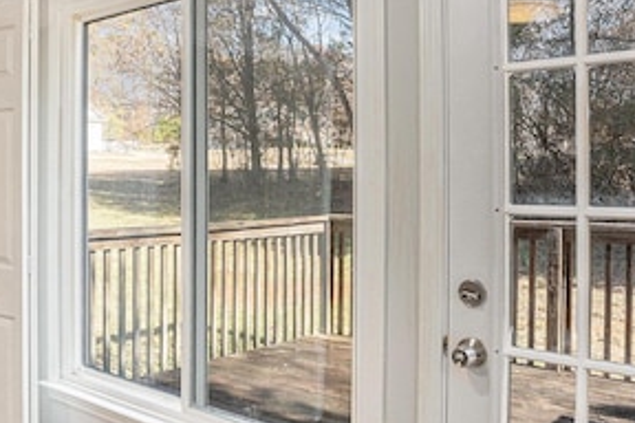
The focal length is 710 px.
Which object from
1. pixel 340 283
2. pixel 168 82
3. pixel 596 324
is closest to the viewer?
pixel 596 324

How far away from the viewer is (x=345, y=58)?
2224 millimetres

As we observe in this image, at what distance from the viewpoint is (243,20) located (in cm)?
246

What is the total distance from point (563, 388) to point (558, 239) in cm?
35

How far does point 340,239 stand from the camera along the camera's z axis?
7.42 feet

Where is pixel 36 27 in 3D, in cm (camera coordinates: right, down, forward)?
(-115, -76, 272)

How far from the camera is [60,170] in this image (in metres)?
2.99

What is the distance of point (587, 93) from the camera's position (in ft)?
5.65

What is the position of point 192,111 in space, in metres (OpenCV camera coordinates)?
(-0.47, -0.38, 2.61)

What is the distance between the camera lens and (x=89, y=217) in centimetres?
303

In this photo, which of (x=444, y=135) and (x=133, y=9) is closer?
(x=444, y=135)

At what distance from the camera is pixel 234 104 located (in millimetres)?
2521

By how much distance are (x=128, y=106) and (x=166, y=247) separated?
0.61 meters

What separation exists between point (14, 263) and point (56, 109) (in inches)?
27.9

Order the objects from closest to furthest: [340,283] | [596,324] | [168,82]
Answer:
[596,324] → [340,283] → [168,82]

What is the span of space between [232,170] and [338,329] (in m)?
0.68

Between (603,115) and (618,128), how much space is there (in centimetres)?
4

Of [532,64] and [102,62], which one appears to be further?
[102,62]

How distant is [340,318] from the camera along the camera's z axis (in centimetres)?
228

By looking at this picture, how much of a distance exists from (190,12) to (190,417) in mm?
1496

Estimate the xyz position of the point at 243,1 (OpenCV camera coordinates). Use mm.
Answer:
(-265, -743, 2442)

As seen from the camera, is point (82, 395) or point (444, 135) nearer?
point (444, 135)

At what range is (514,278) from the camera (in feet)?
6.04
